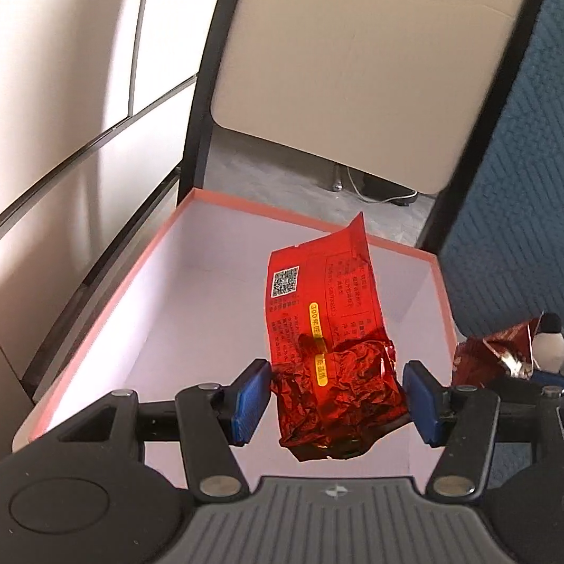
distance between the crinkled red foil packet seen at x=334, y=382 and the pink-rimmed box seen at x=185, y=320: 34cm
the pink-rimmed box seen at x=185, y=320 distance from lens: 43cm
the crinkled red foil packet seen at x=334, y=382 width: 5cm
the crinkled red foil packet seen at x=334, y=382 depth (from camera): 14cm
